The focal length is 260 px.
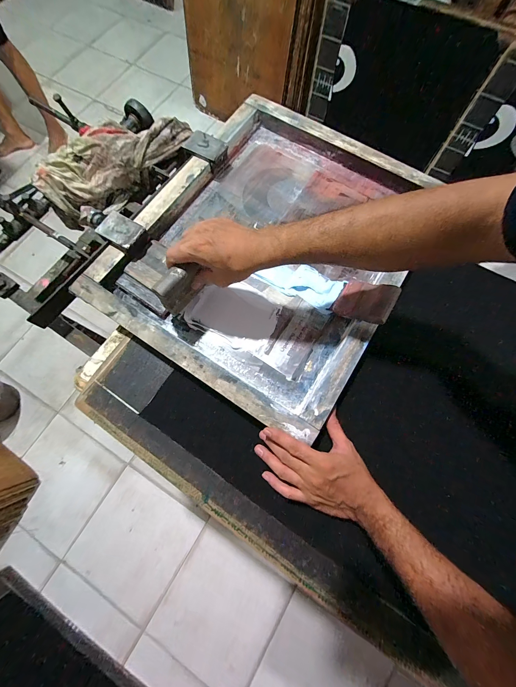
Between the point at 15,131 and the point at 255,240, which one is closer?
the point at 255,240

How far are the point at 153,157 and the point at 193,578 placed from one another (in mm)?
1368

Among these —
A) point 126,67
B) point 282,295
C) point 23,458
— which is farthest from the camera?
point 126,67

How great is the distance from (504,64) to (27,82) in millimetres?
2062

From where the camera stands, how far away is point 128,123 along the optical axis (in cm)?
58.4

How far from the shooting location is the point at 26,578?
992 millimetres

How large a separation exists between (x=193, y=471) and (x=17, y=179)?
2161 millimetres

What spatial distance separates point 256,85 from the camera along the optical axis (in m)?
1.591

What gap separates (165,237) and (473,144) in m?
1.544

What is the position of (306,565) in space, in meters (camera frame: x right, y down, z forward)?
(0.067, 0.307, 0.362)

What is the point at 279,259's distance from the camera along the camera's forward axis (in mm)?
327

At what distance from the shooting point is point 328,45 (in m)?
1.194

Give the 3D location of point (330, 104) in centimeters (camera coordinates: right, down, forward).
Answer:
(39.7, -130.8, 143.2)

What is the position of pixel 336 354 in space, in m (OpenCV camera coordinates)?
(0.123, 0.018, 0.411)

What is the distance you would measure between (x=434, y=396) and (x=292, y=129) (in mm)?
638

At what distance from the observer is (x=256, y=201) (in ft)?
1.752

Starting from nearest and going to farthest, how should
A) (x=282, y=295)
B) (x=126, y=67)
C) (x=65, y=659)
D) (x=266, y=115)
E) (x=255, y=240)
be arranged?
(x=255, y=240), (x=282, y=295), (x=266, y=115), (x=65, y=659), (x=126, y=67)

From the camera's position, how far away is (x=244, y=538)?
368 millimetres

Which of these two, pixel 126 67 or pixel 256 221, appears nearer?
pixel 256 221

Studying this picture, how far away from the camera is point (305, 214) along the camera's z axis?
1.747 ft

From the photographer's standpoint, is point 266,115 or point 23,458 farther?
point 23,458

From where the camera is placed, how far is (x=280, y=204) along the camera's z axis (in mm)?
538

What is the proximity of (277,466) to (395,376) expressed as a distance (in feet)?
1.175
